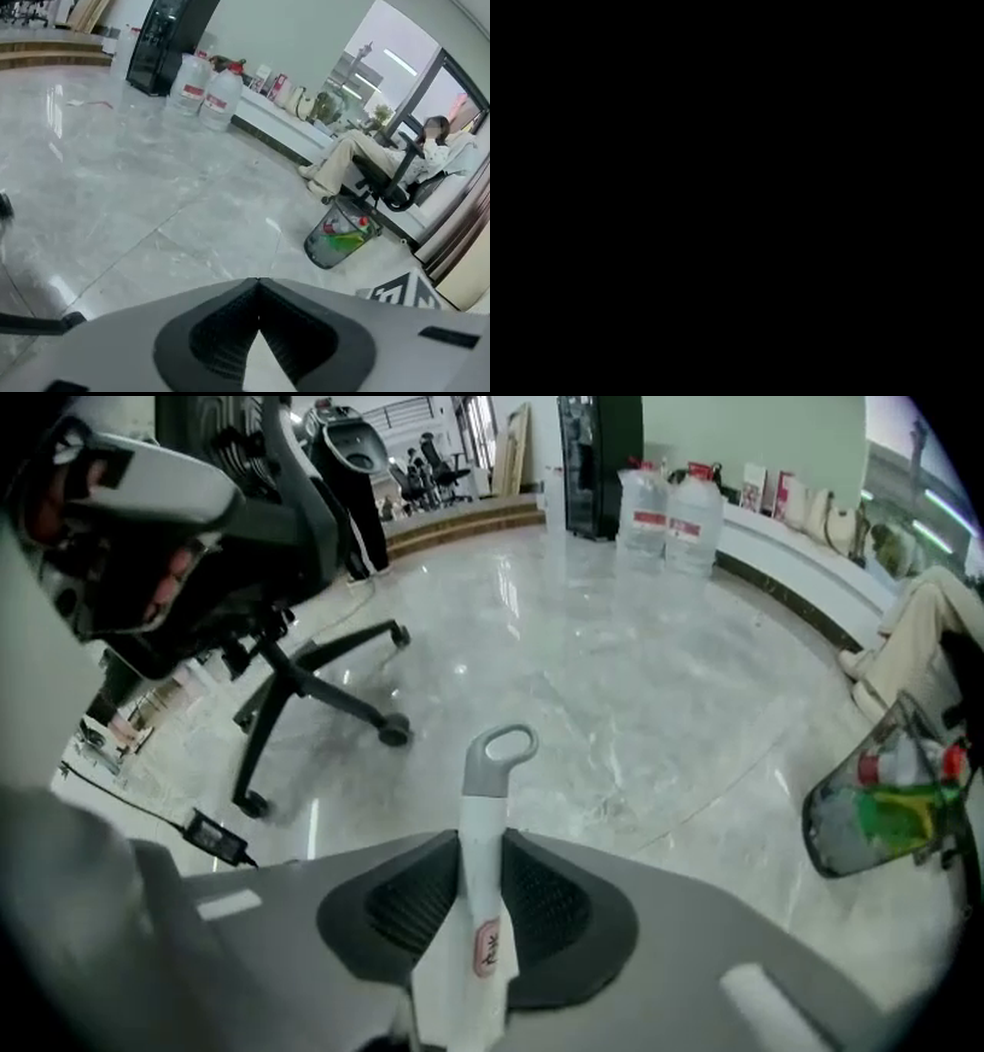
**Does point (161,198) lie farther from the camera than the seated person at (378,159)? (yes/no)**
No.

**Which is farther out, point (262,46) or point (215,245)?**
Point (262,46).

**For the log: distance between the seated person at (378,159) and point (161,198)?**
About 1.43 m.

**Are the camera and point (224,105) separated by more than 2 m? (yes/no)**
No.

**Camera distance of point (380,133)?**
About 1.47 m.

